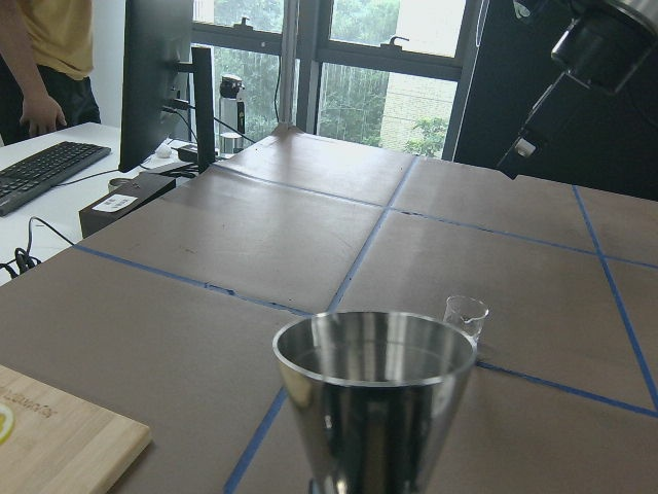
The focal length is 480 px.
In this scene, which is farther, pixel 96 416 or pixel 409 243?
pixel 409 243

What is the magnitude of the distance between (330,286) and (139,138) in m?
0.500

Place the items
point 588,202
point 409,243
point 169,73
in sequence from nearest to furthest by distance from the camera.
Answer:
1. point 409,243
2. point 169,73
3. point 588,202

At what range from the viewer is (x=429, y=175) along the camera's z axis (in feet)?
3.809

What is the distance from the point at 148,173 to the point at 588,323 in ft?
3.008

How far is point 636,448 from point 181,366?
483 mm

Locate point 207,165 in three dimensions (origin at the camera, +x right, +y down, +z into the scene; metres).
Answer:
(-0.295, -0.203, 1.151)

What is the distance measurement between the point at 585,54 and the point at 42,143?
55.56 inches

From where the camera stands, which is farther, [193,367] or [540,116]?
[193,367]

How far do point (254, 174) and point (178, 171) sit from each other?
0.247 meters

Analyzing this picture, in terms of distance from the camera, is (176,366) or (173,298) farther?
(173,298)

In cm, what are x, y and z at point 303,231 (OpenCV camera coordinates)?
(-4.5, -3.3, 83.4)

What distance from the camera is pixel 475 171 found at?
1.231m

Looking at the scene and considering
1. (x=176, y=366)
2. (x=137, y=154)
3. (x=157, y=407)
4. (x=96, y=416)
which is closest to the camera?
(x=96, y=416)

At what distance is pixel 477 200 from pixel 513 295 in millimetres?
378

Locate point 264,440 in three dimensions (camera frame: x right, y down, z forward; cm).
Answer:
(-6.1, 17.9, 44.8)

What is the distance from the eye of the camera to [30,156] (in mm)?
1219

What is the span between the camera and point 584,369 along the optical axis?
23.05 inches

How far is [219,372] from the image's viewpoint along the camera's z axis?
1.706ft

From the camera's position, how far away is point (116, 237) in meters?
0.746

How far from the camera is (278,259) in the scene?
741mm

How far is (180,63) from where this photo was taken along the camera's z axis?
3.460 ft

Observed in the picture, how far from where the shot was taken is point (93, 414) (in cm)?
43.2
